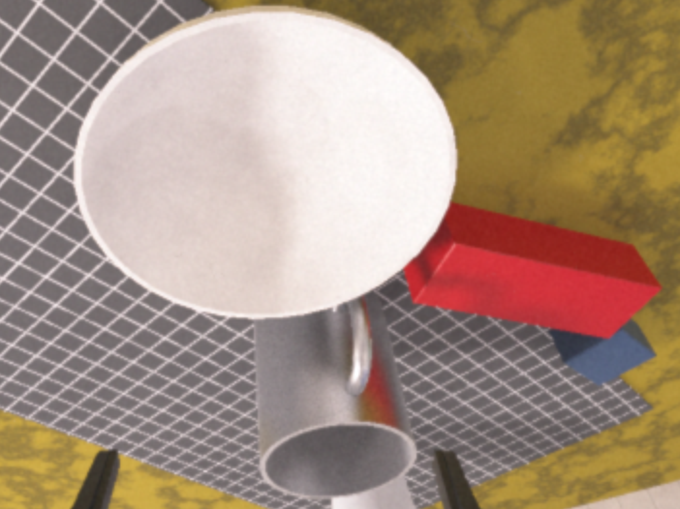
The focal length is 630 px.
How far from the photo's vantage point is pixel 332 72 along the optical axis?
12.06 inches

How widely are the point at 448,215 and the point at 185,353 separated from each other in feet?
0.704

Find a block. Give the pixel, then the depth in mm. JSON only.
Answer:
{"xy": [529, 273], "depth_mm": 378}

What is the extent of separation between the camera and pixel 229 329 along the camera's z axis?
1.446 ft

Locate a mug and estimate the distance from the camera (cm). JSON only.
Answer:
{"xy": [328, 395], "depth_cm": 34.9}

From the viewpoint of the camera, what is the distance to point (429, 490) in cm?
65.7

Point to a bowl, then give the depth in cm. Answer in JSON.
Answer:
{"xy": [264, 163], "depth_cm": 34.1}

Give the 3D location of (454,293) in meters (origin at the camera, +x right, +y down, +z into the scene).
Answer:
(0.067, 0.023, 0.381)

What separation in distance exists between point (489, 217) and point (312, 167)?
11.3 centimetres

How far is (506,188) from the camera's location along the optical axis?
1.267 ft

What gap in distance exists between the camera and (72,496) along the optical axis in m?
0.588

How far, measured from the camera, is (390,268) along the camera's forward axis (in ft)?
1.102

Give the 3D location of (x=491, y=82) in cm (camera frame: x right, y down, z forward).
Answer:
(7.7, -8.8, 33.4)

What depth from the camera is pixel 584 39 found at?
1.064 ft

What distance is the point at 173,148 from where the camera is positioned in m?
0.323
